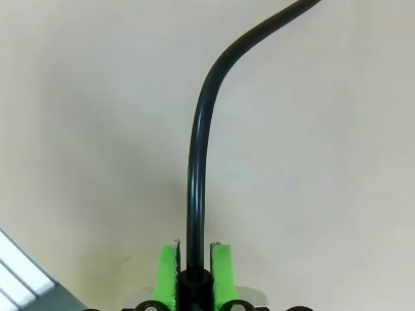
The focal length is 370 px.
pixel (95, 174) camera range ... 21.6 cm
pixel (6, 252) camera range ... 34.6 cm
pixel (283, 169) camera range ... 23.0 cm
